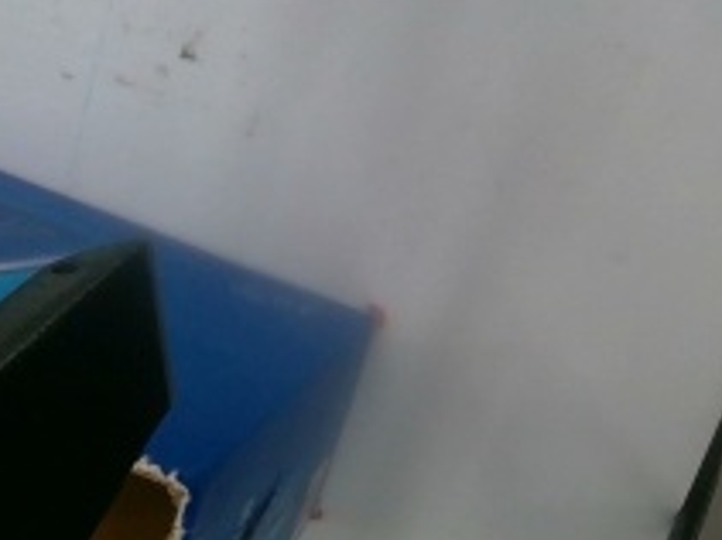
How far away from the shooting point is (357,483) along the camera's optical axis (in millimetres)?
330

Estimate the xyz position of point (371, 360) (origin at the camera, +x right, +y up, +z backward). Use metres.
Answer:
(0.005, -0.038, -0.319)

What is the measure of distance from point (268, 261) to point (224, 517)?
0.145 metres

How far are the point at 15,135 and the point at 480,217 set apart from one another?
0.211m

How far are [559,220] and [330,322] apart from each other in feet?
0.326

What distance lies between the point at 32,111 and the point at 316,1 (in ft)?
0.454

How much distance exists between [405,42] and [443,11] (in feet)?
0.063

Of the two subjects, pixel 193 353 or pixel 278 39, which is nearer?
pixel 193 353

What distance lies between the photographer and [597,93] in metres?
0.280

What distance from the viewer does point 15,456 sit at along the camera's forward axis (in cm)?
7.4

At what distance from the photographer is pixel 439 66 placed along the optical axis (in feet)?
0.961

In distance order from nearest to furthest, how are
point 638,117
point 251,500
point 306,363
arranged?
point 251,500 → point 306,363 → point 638,117

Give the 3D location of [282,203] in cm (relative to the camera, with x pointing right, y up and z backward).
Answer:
(-3.3, 2.8, -31.8)

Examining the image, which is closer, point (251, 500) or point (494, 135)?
point (251, 500)

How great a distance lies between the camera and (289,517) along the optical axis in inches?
11.08

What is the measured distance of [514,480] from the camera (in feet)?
1.025

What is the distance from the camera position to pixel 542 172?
0.950ft

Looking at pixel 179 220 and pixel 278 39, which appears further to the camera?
pixel 179 220

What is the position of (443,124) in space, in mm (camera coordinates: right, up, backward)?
(33, 59, -296)

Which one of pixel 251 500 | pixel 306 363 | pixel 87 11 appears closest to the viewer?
pixel 251 500

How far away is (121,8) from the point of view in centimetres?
32.2

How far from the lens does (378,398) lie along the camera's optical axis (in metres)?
0.322

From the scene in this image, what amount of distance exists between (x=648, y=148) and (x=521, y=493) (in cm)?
15.2
